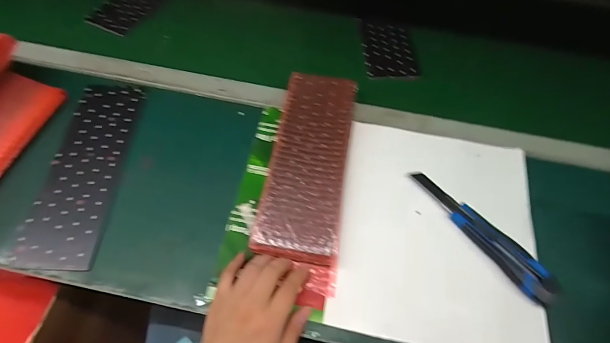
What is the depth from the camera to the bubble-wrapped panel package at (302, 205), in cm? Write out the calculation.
Edge pixels: (324, 76), (297, 305)
Physical span parallel to the image plane: about 31.0 cm
Span in pixels = sqrt((324 - 297)^2 + (305 - 76)^2) = 231 px
Focal length: about 340 px
Distance = focal length * physical span / span in pixels = 340 * 31.0 / 231 = 45.6 cm
